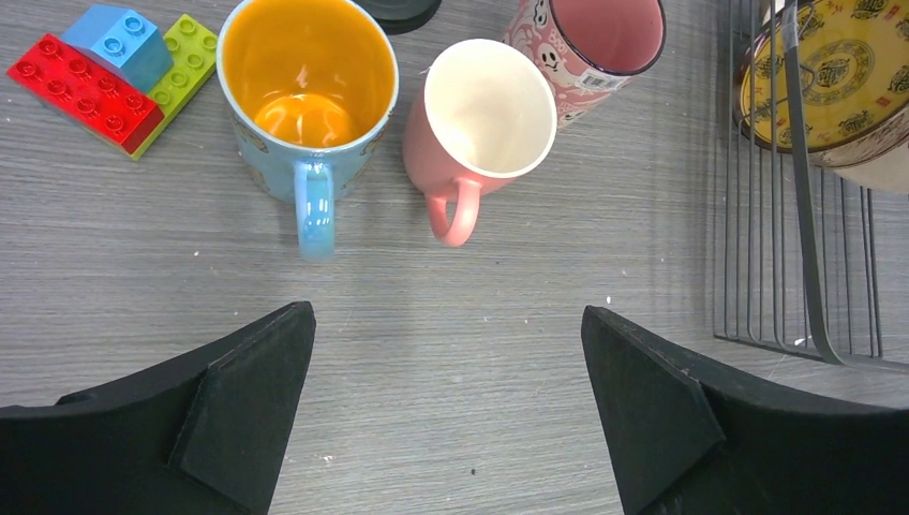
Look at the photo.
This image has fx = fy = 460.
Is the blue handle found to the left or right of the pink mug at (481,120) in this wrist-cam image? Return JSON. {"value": "left"}
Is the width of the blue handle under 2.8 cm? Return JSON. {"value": true}
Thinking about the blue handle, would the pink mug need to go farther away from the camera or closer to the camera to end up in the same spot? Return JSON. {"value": "closer"}
